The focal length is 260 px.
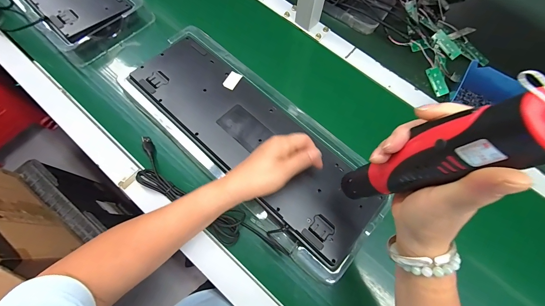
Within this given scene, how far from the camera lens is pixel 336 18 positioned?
1.779ft

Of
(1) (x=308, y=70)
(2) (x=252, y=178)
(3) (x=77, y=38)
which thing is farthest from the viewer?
(1) (x=308, y=70)

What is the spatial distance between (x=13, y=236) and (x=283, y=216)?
0.57m

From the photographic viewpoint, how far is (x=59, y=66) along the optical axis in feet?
1.67

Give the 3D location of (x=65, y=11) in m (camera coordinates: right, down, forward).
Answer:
(-0.383, -0.263, 0.484)

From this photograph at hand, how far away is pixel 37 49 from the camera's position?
0.51m

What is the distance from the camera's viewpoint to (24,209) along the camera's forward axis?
649 mm

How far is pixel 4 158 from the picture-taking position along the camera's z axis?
1214mm

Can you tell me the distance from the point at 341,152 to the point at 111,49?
482mm

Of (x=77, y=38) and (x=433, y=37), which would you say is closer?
(x=77, y=38)

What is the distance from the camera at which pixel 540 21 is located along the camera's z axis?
0.69 meters

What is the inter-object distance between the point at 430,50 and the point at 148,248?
1.949 ft

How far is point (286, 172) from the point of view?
0.31 metres

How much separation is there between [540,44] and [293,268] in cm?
92.9

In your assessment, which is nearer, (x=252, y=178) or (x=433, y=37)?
(x=252, y=178)

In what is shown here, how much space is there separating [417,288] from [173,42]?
50.7 centimetres

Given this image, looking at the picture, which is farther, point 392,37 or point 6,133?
point 6,133

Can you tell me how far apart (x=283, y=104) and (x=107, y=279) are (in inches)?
13.31

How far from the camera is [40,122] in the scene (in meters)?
1.24

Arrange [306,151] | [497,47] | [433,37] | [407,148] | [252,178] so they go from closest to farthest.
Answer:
[407,148] → [252,178] → [306,151] → [433,37] → [497,47]

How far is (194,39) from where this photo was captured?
473 millimetres

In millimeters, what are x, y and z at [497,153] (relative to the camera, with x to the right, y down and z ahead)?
(118, 0, 135)

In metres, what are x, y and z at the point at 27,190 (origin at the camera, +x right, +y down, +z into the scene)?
(-0.711, 0.108, 0.757)
